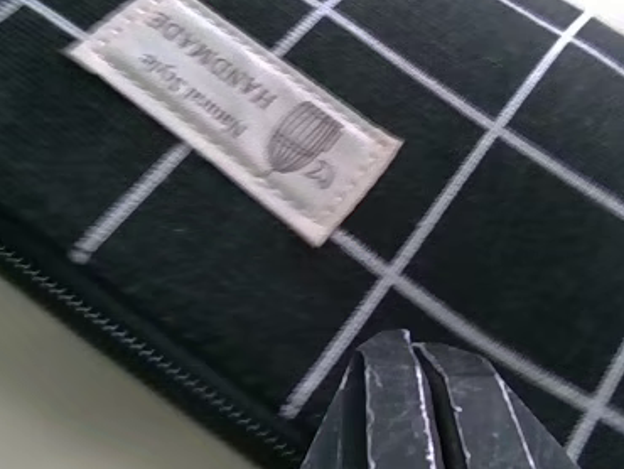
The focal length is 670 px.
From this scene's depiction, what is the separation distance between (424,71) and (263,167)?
0.04 meters

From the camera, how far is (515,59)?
0.446ft

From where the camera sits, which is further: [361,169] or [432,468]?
[361,169]

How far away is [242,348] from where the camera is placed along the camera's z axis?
9.7 cm

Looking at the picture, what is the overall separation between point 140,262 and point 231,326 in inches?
0.66

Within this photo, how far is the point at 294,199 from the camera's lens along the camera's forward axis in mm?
110

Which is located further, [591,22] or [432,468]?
[591,22]

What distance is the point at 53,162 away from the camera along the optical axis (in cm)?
10.6

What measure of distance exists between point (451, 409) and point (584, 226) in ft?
0.20

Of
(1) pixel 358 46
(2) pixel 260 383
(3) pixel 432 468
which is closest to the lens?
(3) pixel 432 468

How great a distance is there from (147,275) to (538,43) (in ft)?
0.31

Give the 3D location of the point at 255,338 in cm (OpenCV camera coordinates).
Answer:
(-0.8, 1.5, 9.8)

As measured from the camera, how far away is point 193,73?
0.390ft

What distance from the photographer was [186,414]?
10.4 cm

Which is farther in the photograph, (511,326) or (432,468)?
(511,326)

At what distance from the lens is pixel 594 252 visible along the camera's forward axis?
0.12 m

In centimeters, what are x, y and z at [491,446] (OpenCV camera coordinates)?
(1.8, 2.1, 6.4)

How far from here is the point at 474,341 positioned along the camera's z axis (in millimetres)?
103

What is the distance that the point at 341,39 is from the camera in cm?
13.0

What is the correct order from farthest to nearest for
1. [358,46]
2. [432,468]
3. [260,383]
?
1. [358,46]
2. [260,383]
3. [432,468]

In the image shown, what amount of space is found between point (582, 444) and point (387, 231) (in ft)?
0.15

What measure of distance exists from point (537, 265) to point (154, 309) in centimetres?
6.3

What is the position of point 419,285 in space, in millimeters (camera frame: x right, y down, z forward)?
(17, 8, 107)
